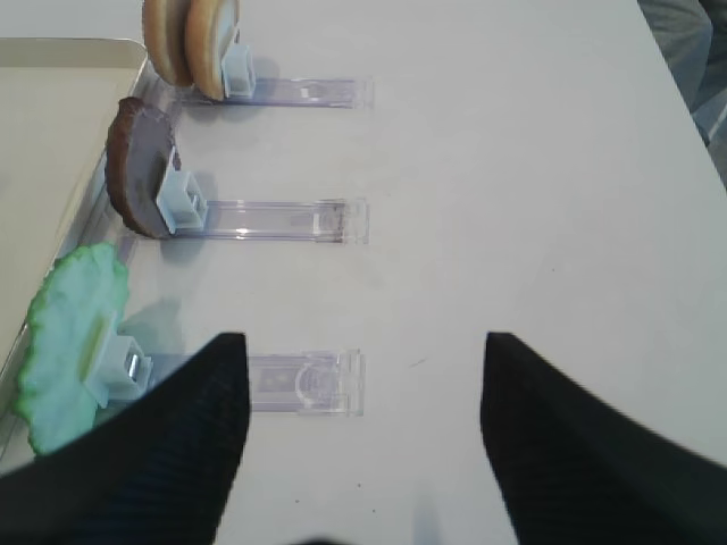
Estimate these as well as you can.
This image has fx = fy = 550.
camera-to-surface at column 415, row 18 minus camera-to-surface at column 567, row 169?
roughly 10.9 centimeters

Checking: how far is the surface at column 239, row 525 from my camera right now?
roughly 28.6 centimeters

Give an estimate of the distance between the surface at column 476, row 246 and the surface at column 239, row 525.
roughly 22.7 centimeters

